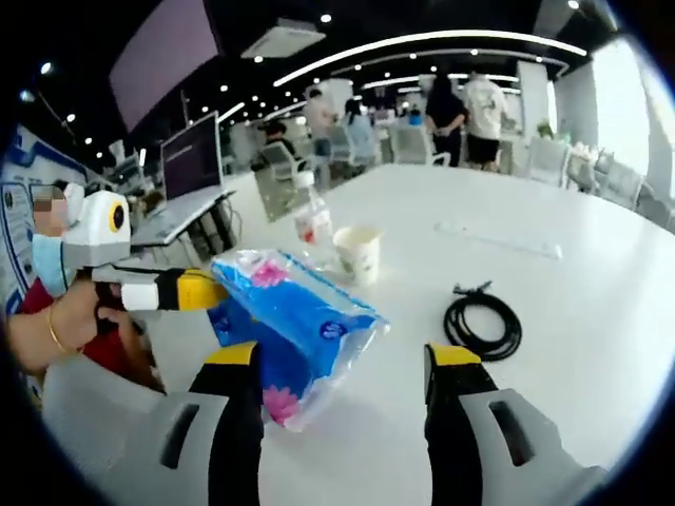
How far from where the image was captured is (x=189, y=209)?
1.562 feet

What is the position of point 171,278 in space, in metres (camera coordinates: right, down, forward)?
(-0.133, 0.023, 0.136)

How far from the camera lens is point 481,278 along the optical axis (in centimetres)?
30.3

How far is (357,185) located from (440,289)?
61.1cm

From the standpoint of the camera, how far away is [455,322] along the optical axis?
0.24 metres

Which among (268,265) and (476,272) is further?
(476,272)

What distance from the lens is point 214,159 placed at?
0.52 m

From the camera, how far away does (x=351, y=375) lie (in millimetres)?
221

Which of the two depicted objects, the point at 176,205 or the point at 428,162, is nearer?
the point at 176,205

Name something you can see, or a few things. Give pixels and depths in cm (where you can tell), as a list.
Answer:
- cup [360,251]: 30.8 cm
- blue packet [295,316]

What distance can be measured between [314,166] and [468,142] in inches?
76.70

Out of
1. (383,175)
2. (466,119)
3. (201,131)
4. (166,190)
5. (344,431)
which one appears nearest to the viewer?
(344,431)

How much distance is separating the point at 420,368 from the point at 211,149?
679mm

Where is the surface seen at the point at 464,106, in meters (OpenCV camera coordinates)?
(1.315, -1.525, 1.777)

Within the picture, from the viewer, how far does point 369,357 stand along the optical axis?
0.780ft

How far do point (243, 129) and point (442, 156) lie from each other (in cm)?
414.2

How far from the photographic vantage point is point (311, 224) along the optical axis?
0.35 m

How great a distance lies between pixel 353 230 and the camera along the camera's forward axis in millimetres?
354
